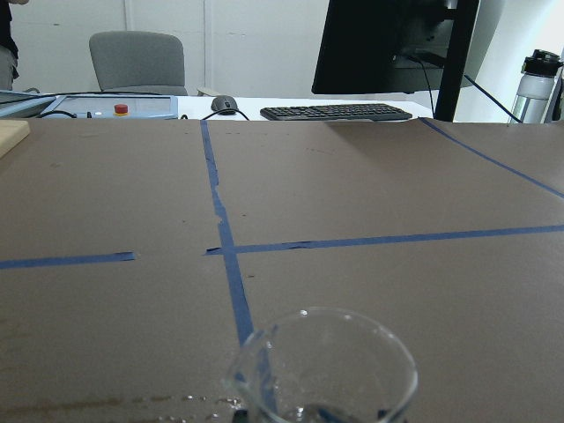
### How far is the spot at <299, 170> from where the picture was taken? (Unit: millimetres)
Approximately 500 mm.

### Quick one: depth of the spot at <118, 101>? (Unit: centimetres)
Approximately 105 cm.

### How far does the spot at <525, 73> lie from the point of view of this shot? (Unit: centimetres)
Approximately 88 cm.

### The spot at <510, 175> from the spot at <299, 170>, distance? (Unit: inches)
Approximately 11 in.

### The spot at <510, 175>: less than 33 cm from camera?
No.

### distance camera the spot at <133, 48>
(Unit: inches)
Approximately 75 in.

